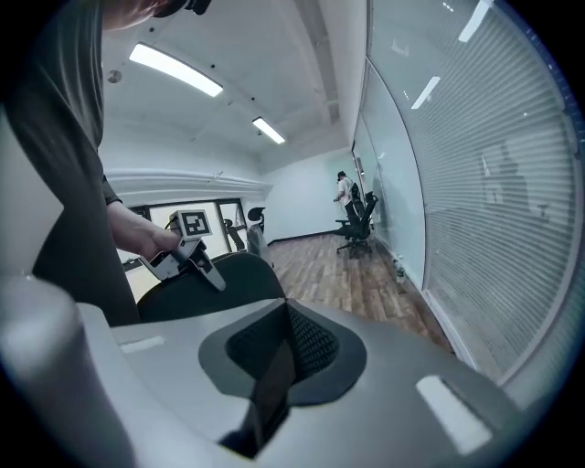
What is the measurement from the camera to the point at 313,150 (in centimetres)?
398.8

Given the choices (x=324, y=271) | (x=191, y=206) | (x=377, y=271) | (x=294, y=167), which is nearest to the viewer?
(x=377, y=271)

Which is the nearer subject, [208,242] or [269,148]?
[208,242]

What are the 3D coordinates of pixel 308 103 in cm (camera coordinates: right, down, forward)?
(46.9, -307.2, 264.2)

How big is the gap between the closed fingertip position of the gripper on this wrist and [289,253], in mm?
3462

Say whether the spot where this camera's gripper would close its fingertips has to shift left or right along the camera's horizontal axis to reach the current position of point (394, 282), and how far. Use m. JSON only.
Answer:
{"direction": "right", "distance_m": 1.261}

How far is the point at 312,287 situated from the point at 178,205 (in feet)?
10.19

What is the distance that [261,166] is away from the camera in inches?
186.55

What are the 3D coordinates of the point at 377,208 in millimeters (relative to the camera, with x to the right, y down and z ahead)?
(1746, -429, 2436)

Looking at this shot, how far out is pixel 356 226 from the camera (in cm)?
246.0

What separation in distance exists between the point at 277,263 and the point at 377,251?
204.5 cm

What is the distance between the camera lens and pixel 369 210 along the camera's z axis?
7.067 feet

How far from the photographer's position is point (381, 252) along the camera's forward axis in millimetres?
2180

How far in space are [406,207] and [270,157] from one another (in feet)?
14.74

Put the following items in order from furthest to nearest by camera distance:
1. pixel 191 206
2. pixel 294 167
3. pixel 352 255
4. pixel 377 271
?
pixel 294 167 > pixel 191 206 > pixel 352 255 > pixel 377 271

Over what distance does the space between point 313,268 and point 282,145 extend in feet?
13.43

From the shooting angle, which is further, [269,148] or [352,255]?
[269,148]

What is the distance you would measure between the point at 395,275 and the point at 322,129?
4.39m

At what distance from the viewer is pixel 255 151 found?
438.7 centimetres

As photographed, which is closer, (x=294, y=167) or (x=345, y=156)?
(x=345, y=156)

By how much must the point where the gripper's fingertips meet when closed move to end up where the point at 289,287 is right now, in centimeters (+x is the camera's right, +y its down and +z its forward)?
(0.9, 79.2, 186.1)

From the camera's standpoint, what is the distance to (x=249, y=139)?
11.627 ft

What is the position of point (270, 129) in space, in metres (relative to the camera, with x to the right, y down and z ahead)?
(-0.407, -2.174, 2.572)

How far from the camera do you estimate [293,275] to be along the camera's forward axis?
230.2 cm

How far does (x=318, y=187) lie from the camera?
4187 mm

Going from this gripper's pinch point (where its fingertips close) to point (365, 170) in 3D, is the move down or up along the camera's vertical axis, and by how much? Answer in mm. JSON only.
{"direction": "up", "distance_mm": 1396}

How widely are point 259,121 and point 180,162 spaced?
1.76 meters
